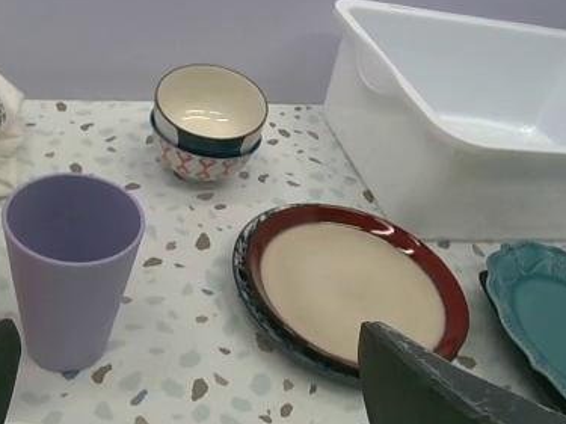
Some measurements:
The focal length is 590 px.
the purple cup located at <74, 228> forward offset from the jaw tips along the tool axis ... 0.20m
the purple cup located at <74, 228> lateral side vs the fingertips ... left
